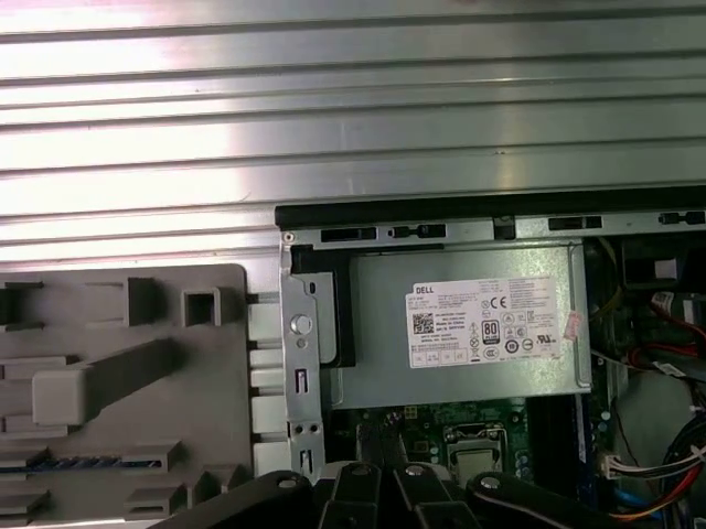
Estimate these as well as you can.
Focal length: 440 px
Query: what is distance of pixel <357, 386> to the camera
Report lengths in cm.
Result: ~21.9 cm
Query: For this image, determine the depth of pixel <678, 376>. Report lengths in cm.
Result: ~29.6 cm
Query: What's the depth of pixel <313, 208> in this frame (cm)?
Result: ~21.1 cm
Query: Could you estimate how far pixel <410, 346> is from the camera (cm)?
Result: ~22.0 cm
Query: Is pixel <521, 131> in excess of 20 cm from the lens? True or false?
Result: true
Query: Tell me if pixel <632, 123> is beyond 20 cm from the camera. True or false?
Result: true
